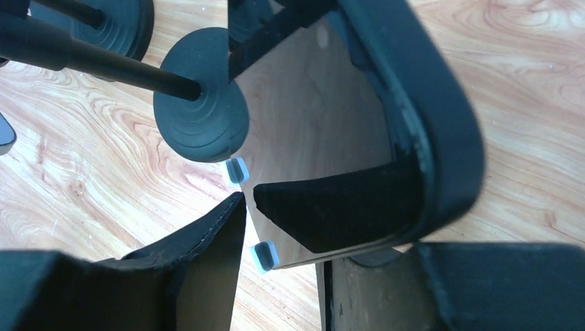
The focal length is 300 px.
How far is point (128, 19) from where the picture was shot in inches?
11.10

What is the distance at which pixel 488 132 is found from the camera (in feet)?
0.563

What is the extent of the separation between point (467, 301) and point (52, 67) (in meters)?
0.190

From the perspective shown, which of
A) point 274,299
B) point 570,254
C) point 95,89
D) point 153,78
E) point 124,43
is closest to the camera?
point 570,254

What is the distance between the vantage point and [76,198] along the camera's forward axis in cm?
33.8

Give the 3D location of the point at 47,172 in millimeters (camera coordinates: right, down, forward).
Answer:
(-301, 11, 364)

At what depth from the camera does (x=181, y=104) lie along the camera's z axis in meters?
0.246

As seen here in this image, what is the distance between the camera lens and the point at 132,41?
0.923 ft

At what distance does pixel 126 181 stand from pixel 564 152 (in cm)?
34.6

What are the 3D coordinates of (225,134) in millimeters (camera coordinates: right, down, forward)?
(-50, -23, 232)

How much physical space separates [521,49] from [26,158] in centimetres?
52.7

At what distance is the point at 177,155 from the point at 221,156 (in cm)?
5.8

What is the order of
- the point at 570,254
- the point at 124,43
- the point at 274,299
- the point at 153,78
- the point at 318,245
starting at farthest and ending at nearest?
the point at 124,43
the point at 274,299
the point at 153,78
the point at 318,245
the point at 570,254

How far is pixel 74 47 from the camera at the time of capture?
14.9 cm

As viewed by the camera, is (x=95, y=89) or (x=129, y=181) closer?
(x=129, y=181)

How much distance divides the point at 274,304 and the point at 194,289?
17.2cm

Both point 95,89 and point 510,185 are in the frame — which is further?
point 95,89

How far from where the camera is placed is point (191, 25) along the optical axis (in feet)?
0.879

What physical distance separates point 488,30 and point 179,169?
254 millimetres

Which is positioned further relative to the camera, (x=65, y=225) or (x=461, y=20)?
(x=65, y=225)

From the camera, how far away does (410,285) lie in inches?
1.49

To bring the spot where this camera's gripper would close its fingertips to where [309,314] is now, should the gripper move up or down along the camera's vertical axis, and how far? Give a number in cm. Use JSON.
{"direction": "down", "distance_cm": 9.3}

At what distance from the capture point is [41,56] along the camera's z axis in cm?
13.8

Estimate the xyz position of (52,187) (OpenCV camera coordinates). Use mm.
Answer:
(-291, 29, 359)

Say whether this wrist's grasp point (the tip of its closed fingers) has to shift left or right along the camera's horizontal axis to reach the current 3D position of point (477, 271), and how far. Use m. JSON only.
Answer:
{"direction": "right", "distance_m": 0.026}

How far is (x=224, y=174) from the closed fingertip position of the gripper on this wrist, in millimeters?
111

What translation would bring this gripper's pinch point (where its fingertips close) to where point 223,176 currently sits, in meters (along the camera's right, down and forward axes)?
(-0.050, -0.008, 0.101)
